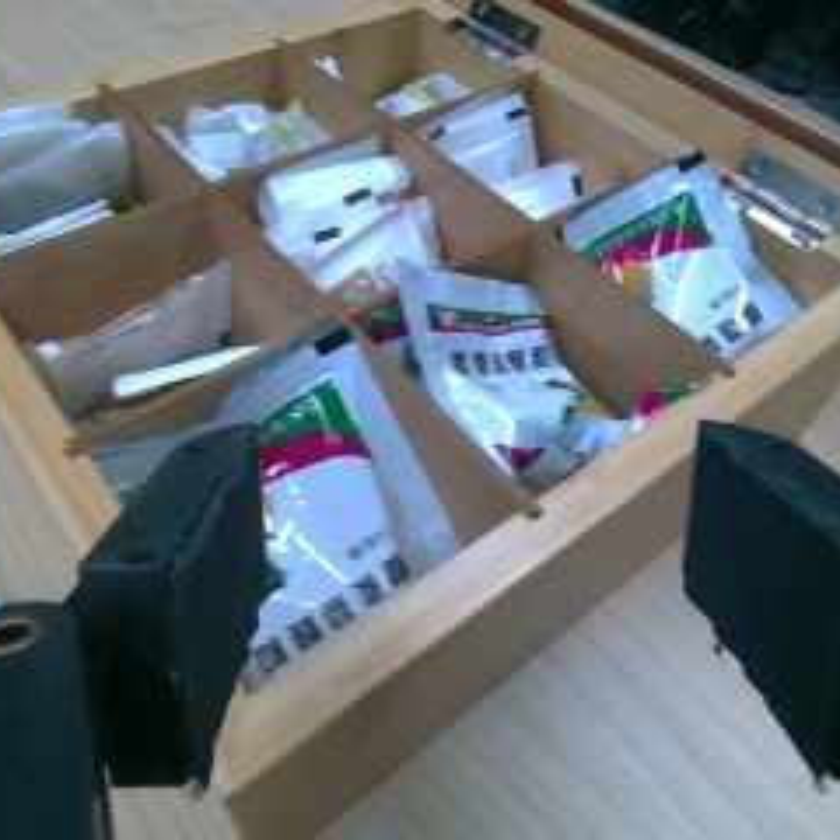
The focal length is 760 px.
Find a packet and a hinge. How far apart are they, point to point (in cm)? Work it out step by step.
Packet: pixel (173, 327), depth ≈ 23.0 cm
Hinge: pixel (782, 201), depth ≈ 24.3 cm
Difference across the image ≈ 19.6 cm
Depth difference = 24.3 − 23.0 = 1.3 cm
Distance = √(difference across the image² + depth difference²) = √(19.6² + 1.3²) = 19.6 cm
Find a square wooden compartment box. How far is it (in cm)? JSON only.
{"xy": [638, 106], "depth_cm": 27.1}
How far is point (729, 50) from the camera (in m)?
1.793
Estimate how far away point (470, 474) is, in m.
0.172
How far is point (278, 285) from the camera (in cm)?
21.2
